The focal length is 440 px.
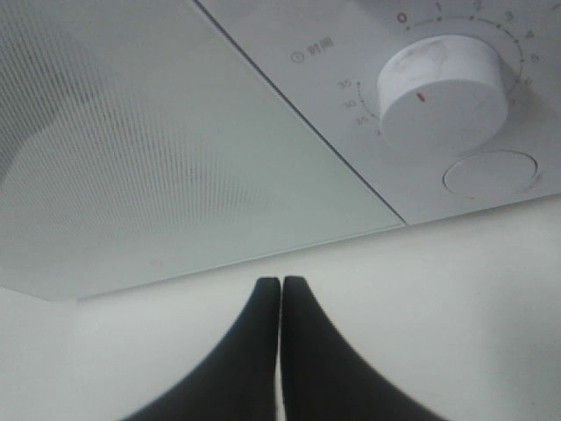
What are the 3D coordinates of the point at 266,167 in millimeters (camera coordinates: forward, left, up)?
(182, 6, 11)

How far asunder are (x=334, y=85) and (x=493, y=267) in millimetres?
128

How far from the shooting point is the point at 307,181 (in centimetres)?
19.0

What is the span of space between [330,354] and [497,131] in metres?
0.091

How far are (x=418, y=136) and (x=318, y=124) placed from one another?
0.122 feet

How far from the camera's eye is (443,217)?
21.2 cm

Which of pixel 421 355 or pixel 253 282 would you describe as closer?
pixel 421 355

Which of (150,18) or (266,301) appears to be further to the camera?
(150,18)

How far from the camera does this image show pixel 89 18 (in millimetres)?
125

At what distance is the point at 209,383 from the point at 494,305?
0.564ft

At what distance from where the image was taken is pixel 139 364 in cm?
35.2

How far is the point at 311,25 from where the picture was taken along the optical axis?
0.124 metres

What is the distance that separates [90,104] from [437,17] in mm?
117

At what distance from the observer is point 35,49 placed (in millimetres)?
135

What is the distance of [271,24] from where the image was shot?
0.124 meters

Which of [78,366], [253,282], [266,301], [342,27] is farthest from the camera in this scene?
[78,366]

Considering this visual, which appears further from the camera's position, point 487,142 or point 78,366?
point 78,366

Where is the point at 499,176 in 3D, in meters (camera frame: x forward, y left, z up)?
(0.182, -0.090, 0.008)

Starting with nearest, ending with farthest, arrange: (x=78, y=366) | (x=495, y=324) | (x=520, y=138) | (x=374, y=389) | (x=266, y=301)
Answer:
1. (x=374, y=389)
2. (x=266, y=301)
3. (x=520, y=138)
4. (x=495, y=324)
5. (x=78, y=366)

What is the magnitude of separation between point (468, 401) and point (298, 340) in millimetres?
141

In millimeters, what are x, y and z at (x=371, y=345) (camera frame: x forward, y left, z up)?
(232, -48, -79)

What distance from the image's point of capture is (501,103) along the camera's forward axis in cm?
12.3

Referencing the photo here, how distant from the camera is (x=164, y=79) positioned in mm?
143
